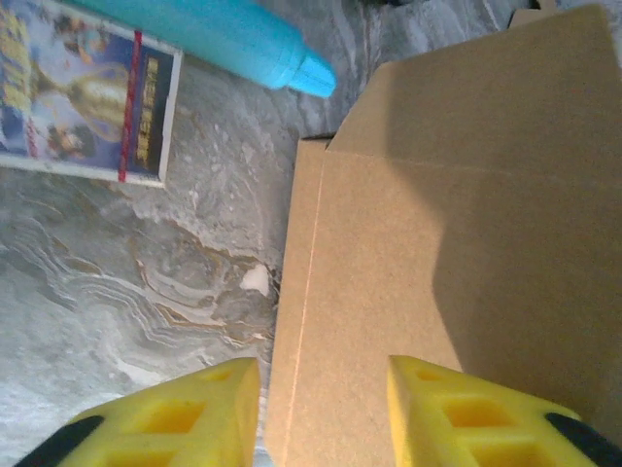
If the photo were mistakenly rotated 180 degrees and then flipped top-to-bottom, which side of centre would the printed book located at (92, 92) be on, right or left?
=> right
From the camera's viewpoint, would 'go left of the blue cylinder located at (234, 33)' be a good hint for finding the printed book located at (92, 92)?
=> yes
